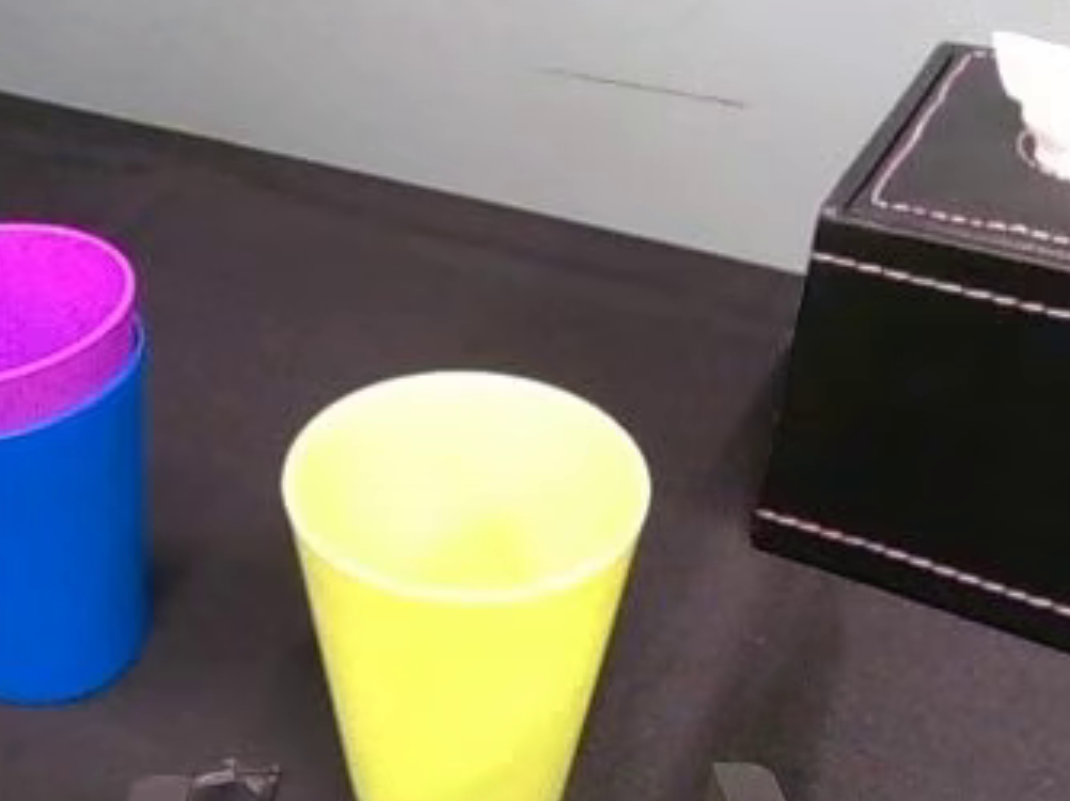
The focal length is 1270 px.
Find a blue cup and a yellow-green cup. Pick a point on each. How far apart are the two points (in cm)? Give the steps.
Blue cup: pixel (20, 530), depth ≈ 24.8 cm
Yellow-green cup: pixel (469, 507), depth ≈ 25.6 cm
Offset in the image plane ≈ 8.9 cm
Depth offset = 25.6 − 24.8 = 0.8 cm
Distance = √(offset in the image plane² + depth offset²) = √(8.9² + 0.8²) = 8.9 cm
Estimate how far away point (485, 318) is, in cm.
42.0
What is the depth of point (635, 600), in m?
0.310
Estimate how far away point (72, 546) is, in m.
0.257
